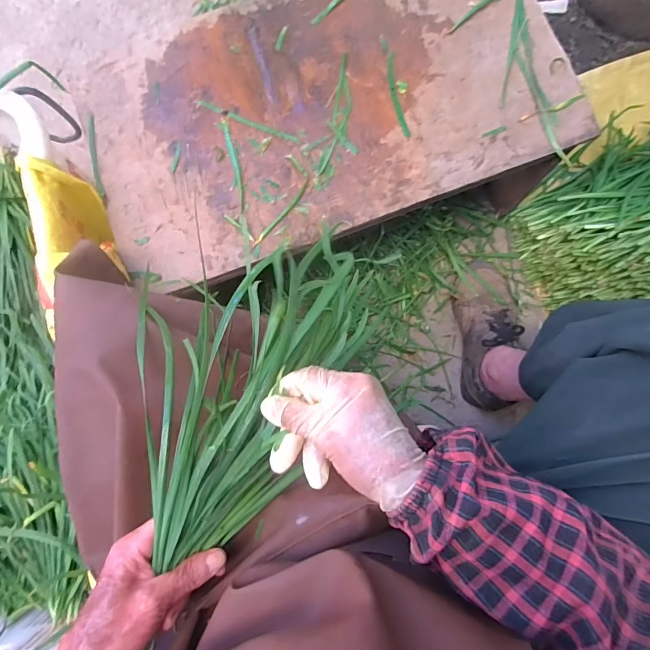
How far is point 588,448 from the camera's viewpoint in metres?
0.36

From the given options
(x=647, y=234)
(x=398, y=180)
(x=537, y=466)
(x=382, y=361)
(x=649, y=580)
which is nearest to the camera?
(x=649, y=580)

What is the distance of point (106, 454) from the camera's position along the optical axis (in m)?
0.36

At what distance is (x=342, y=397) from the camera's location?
11.35 inches

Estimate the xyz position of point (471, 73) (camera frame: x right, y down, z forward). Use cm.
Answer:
(18.7, -32.5, 52.0)

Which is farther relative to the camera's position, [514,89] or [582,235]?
[582,235]

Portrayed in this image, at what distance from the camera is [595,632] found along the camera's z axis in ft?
0.78

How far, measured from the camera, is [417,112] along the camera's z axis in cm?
52.0

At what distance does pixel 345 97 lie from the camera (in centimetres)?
52.4

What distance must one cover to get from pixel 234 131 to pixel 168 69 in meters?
0.14

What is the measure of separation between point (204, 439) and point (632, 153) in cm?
88.0

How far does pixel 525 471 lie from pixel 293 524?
0.771ft

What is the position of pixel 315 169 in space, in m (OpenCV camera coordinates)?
(-0.014, -0.204, 0.519)

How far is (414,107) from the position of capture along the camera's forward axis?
0.52 metres

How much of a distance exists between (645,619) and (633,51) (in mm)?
973

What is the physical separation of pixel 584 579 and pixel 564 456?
148 millimetres

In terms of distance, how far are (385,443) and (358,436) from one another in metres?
0.02

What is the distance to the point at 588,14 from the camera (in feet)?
2.61

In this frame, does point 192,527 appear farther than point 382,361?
No

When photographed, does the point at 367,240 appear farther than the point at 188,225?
Yes

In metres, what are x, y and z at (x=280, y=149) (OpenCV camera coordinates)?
(-0.060, -0.233, 0.524)

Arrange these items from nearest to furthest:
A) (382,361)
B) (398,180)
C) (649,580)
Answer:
(649,580), (398,180), (382,361)

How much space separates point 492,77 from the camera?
51.8 centimetres
